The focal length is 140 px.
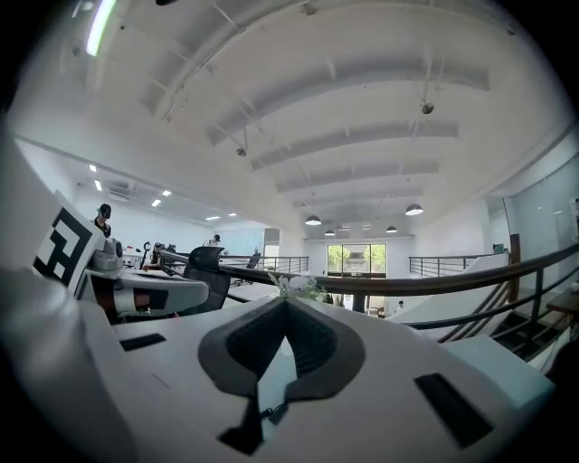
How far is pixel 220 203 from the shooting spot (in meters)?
3.704

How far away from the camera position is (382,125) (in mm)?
2177

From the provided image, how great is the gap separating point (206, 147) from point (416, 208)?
5609 millimetres

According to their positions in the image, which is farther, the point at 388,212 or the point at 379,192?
the point at 388,212

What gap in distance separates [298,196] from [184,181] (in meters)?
3.986

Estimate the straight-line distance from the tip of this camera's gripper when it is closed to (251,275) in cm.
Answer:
84.5

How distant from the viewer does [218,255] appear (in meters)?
0.822

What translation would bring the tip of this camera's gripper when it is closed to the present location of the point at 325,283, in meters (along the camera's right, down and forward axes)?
(0.185, 0.217, 0.533)

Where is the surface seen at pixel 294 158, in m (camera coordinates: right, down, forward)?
(0.145, -1.993, 3.615)

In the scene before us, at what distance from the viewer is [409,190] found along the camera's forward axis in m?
3.753

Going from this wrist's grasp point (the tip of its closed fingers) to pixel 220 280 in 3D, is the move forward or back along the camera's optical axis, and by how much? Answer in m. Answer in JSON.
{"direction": "forward", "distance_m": 0.653}

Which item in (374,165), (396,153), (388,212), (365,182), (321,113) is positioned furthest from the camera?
(388,212)

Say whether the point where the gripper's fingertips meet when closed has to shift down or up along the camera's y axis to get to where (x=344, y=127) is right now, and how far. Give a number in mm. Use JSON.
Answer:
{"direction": "up", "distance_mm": 2288}

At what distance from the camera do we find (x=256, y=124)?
2432 mm

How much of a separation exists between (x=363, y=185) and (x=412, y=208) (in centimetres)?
177.1

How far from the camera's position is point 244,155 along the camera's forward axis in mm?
2357

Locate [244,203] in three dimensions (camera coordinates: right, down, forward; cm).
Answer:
(-146.3, -82.8, 432.7)

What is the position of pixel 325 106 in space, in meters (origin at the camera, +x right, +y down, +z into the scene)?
(0.672, -2.306, 2.009)

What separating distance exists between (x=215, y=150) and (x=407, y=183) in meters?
5.758

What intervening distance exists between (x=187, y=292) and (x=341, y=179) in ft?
15.215

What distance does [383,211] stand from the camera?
5.198m

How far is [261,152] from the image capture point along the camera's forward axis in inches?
135.16

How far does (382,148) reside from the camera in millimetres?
2762

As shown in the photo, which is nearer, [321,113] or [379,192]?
[321,113]

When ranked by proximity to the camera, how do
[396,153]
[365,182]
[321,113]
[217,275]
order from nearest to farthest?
[217,275]
[321,113]
[396,153]
[365,182]

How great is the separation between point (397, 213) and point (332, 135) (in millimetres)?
4776

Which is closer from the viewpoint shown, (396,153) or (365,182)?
(396,153)
